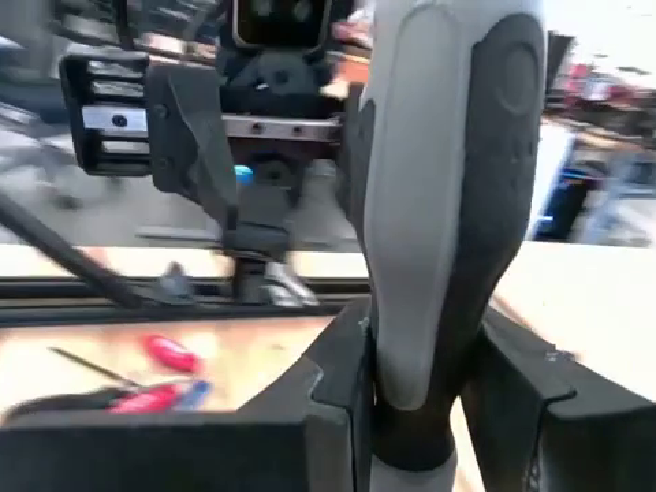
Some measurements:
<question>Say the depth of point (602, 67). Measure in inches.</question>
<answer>139.8 inches.</answer>
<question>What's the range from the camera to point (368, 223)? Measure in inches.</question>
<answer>3.0 inches.</answer>
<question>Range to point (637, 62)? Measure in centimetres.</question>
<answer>351.1 centimetres.</answer>
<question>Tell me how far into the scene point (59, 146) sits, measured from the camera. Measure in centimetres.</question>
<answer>233.2 centimetres.</answer>
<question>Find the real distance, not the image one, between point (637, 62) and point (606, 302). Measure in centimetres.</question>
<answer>375.7 centimetres.</answer>
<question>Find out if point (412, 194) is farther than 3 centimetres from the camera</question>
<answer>Yes.</answer>
